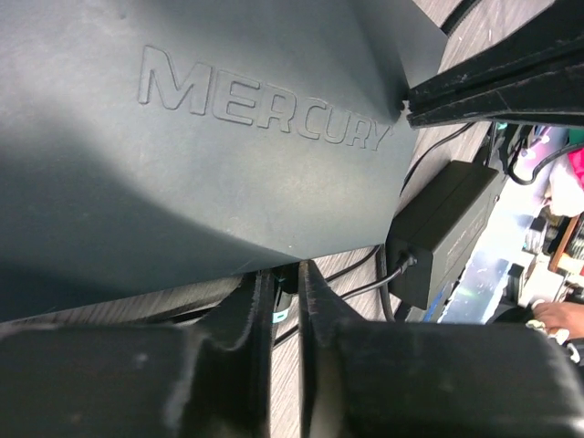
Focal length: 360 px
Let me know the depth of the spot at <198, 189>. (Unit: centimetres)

approx. 8.8 cm

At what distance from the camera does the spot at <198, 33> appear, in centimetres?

approx. 7.4 cm

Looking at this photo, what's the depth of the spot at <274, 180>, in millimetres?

approx. 106 mm

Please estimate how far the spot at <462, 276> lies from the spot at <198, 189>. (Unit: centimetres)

approx. 42.9 cm

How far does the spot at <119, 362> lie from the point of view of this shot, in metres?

approx. 0.032 m

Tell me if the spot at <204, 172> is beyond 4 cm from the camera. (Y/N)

Y

